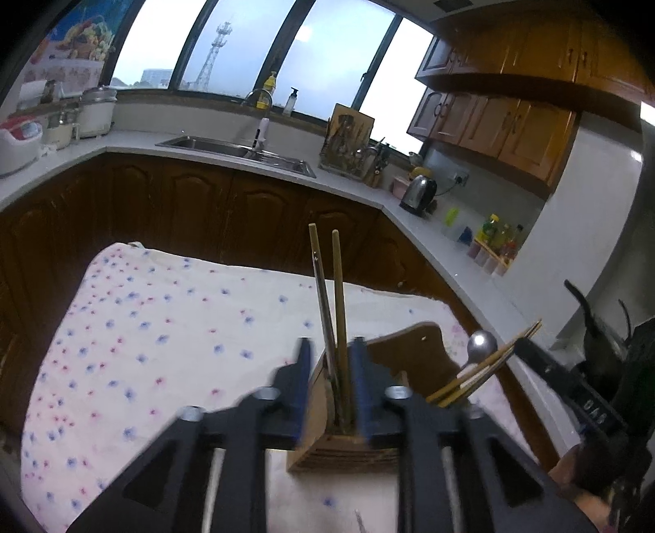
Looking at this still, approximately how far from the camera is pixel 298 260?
1.262 metres

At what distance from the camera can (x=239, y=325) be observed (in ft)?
1.100

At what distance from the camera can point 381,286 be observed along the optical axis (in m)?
1.104

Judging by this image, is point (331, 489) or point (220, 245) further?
point (220, 245)

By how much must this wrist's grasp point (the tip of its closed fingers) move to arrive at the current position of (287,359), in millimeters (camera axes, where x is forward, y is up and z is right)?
(192, -73, -59)

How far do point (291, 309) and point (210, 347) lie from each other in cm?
15.3

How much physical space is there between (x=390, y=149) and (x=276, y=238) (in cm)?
93.6

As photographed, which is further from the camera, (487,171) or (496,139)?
(487,171)

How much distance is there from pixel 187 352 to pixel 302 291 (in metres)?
0.233

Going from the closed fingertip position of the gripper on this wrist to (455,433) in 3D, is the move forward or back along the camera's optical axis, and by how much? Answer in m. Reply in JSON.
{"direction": "back", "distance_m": 0.071}

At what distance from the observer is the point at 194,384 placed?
235 millimetres

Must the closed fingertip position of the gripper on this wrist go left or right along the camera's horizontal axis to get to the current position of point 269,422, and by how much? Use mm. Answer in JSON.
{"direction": "left", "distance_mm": 19}

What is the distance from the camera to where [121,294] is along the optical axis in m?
0.275

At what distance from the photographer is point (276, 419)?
0.069m

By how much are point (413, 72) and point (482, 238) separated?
141.6 cm

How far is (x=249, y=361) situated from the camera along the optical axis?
0.966 feet

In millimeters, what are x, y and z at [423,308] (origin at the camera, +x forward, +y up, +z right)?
(543, -67, 209)

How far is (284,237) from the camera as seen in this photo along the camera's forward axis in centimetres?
117.3

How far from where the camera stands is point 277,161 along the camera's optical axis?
1.231 m

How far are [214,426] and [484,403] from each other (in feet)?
1.564

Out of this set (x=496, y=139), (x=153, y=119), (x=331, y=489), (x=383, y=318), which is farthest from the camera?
(x=153, y=119)

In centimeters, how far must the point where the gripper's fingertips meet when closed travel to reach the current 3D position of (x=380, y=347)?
8.1

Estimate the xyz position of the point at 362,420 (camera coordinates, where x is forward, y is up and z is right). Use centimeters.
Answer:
(6.7, -4.2, 0.9)

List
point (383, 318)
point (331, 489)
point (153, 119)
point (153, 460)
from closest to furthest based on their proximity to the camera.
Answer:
point (153, 460), point (331, 489), point (383, 318), point (153, 119)

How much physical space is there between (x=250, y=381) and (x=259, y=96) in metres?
1.590

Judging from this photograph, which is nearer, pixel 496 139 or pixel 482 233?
pixel 496 139

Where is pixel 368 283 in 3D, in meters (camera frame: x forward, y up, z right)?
(1.228, -0.019, 0.181)
